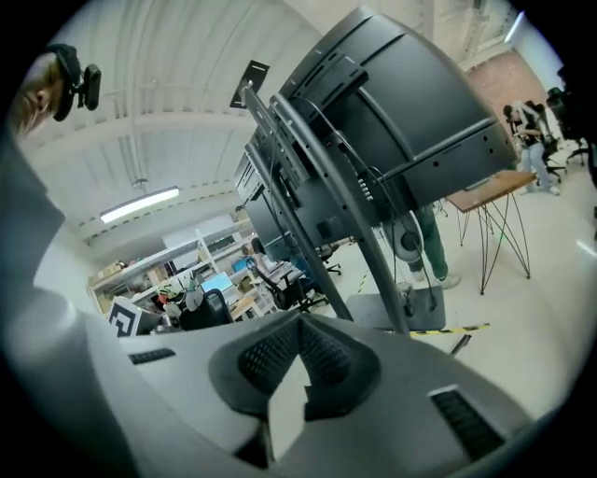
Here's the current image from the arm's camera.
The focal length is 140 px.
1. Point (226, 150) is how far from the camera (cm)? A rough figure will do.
Depth: 202 cm.
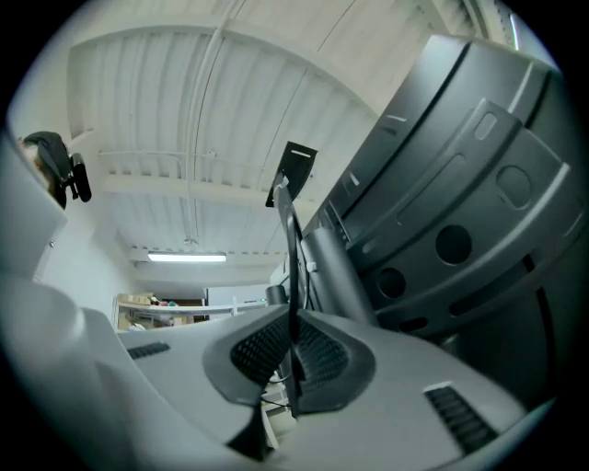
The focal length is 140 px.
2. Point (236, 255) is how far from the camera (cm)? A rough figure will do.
Depth: 273 cm.
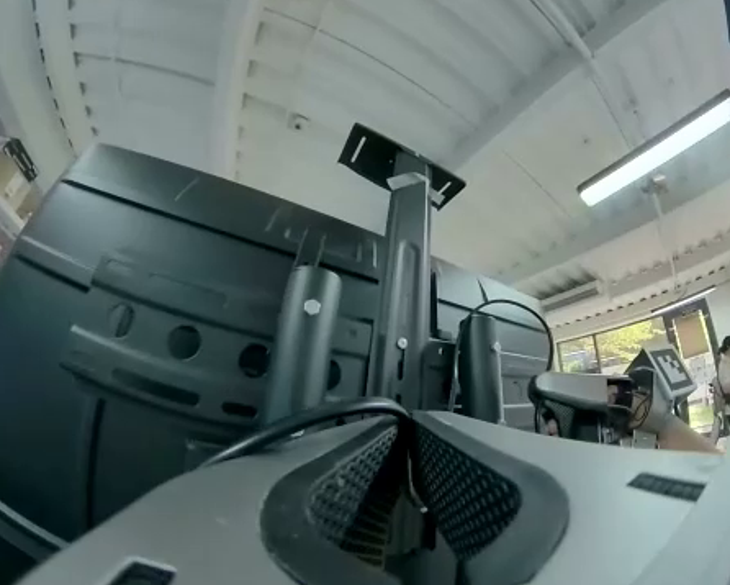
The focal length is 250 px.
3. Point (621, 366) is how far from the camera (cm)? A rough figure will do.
Depth: 346 cm.
